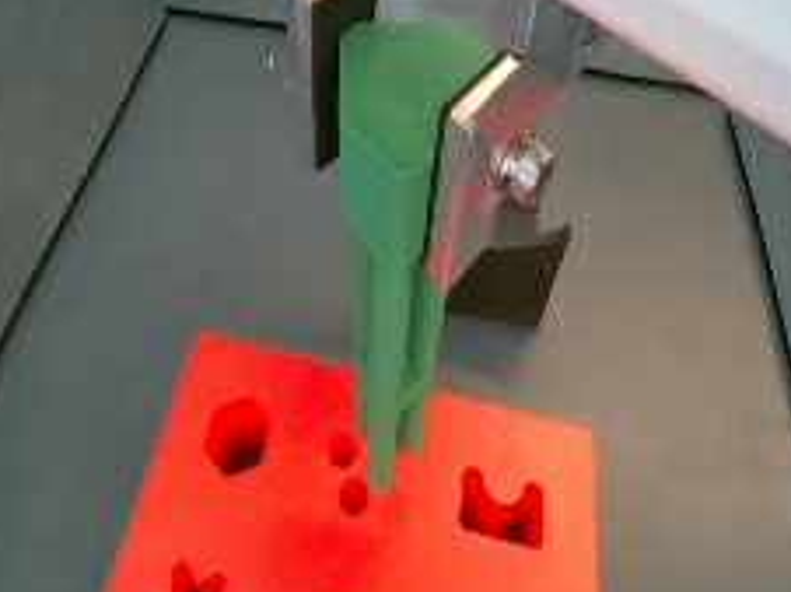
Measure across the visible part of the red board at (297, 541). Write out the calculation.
True size: about 23.2 cm
Opposite edges: (124, 541), (593, 541)
Size in pixels = 593 - 124 = 469 px
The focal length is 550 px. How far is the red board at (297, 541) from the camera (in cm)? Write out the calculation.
Depth = focal length * true size / size in pixels = 550 * 23.2 / 469 = 27.2 cm
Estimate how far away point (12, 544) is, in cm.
31.8
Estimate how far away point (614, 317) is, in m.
0.390
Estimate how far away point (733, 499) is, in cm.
32.9
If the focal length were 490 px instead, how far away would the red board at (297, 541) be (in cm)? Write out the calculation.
Depth = focal length * true size / size in pixels = 490 * 23.2 / 469 = 24.2 cm
